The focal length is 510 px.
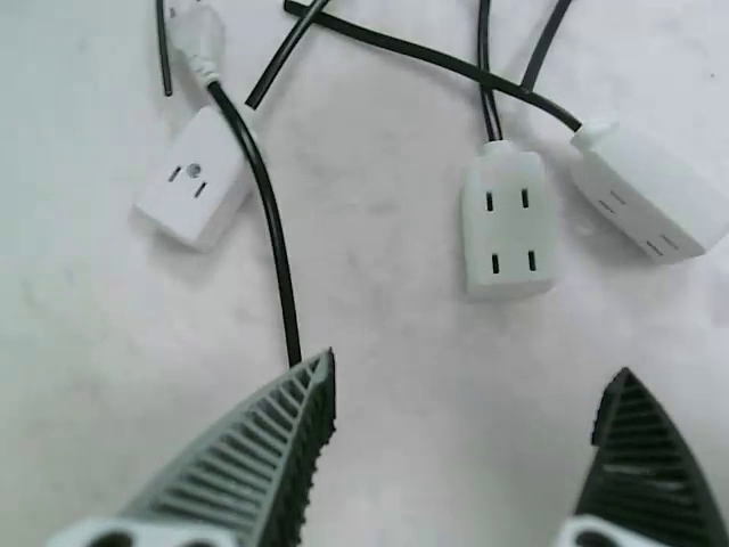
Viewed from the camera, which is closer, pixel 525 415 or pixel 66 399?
pixel 525 415

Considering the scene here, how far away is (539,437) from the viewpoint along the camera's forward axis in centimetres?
18.6

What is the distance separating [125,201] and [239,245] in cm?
5.5

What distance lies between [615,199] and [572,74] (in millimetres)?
57

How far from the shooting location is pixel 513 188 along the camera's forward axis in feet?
0.585

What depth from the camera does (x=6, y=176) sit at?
0.230 m

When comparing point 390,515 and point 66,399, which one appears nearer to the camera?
point 390,515

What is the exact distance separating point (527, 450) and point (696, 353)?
0.224 feet

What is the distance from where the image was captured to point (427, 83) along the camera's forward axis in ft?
0.680

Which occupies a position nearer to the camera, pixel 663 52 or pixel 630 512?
pixel 630 512

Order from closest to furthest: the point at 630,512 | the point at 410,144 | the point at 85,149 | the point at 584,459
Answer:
1. the point at 630,512
2. the point at 584,459
3. the point at 410,144
4. the point at 85,149

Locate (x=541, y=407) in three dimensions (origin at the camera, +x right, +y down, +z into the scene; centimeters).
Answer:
(6.4, 4.8, 18.7)

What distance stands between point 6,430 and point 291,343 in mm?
130

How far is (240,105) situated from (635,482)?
0.195m

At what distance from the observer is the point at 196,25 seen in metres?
0.217

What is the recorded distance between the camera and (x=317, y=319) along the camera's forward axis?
7.96 inches

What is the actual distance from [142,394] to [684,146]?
0.752 feet

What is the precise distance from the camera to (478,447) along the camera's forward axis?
0.617 feet

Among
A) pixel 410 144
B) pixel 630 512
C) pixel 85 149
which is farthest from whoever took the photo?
pixel 85 149

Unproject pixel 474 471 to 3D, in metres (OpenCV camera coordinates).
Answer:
(0.040, 0.071, 0.187)

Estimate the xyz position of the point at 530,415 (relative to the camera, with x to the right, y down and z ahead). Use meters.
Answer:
(0.060, 0.051, 0.187)

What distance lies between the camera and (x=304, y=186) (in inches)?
8.25

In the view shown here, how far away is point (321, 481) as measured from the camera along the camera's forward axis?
195 mm
